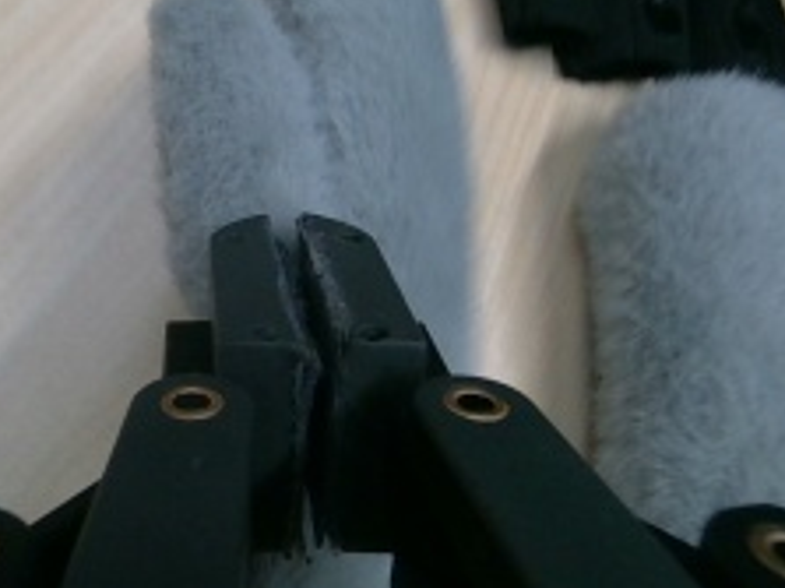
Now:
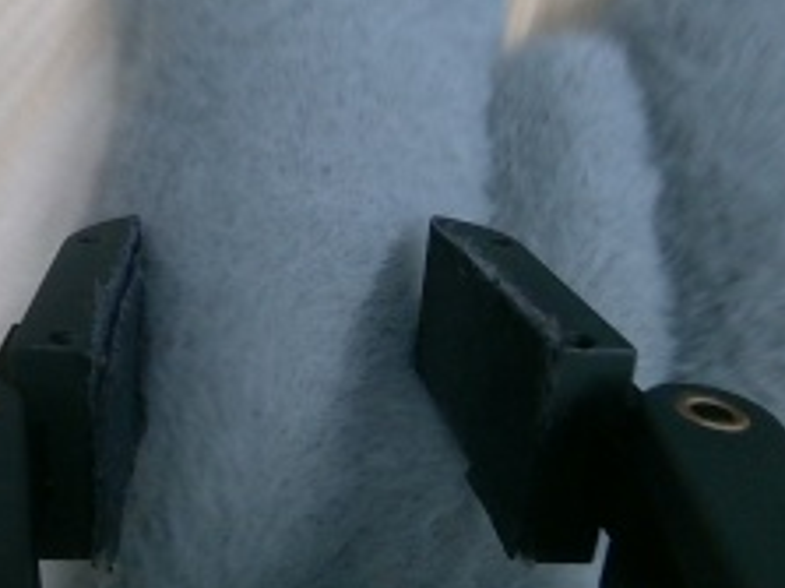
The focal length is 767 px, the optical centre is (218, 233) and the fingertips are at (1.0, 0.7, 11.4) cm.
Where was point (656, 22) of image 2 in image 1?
[638, 163]
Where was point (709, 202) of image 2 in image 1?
[664, 299]
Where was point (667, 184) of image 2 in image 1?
[635, 283]
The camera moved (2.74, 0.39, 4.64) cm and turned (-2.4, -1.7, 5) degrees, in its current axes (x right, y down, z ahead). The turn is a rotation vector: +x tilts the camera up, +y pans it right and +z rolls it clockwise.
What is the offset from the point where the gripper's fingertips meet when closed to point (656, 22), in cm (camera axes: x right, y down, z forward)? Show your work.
Same point in image 1: (638, 163)
Lens distortion: small
Without the rotation = (638, 163) rotated by (2.4, 1.7, -5) degrees = (661, 91)
Parallax in y = 91 - 22 = 69 px
Pixels from centre = 91 - 233 = -142 px
Depth = (focal length * move down - pixels from centre * move ahead) / parallax = (767 * 0.39 - (-142) * 4.64) / 69 = (299.13 - (-658.88)) / 69 = 958.01 / 69 = 13.9 cm
Right of the camera = (x - centre x) * depth / focal length = (656 - 218) * 13.9 / 767 = 7.9 cm
Down from the camera = (y - centre y) * depth / focal length = (22 - 233) * 13.9 / 767 = -3.8 cm
From the fingertips = (right, down, depth) - fingertips = (7.9, -3.8, 13.9) - (1.0, 0.7, 11.4) = (6.9, -4.5, 2.5) cm
Between the fingers? no
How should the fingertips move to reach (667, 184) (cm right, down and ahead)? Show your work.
Same point in image 1: (635, 283)
Lens distortion: small
Without the rotation = (635, 283) rotated by (2.4, 1.7, -5) degrees = (666, 213)
Parallax in y = 213 - 184 = 29 px
Pixels from centre = 213 - 233 = -20 px
Depth = (focal length * move down - pixels from centre * move ahead) / parallax = (767 * 0.39 - (-20) * 4.64) / 29 = (299.13 - (-92.8)) / 29 = 391.93 / 29 = 13.5 cm
Right of the camera = (x - centre x) * depth / focal length = (667 - 218) * 13.5 / 767 = 7.9 cm
Down from the camera = (y - centre y) * depth / focal length = (184 - 233) * 13.5 / 767 = -0.9 cm
From the fingertips = (right, down, depth) - fingertips = (7.9, -0.9, 13.5) - (1.0, 0.7, 11.4) = (6.9, -1.6, 2.1) cm
Between the fingers? no
